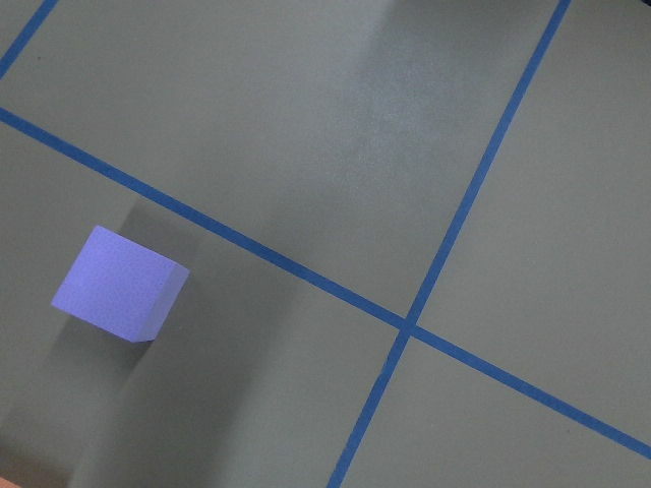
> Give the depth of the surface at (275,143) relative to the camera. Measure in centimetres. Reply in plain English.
The image puts the surface at (275,143) at a depth of 40.8 centimetres.
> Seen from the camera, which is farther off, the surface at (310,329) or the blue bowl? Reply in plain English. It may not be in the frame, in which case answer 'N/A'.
N/A
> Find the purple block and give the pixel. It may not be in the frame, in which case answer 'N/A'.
(120,284)
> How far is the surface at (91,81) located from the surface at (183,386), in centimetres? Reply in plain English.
In the real scene, the surface at (91,81) and the surface at (183,386) are separated by 26.6 centimetres, point to point.
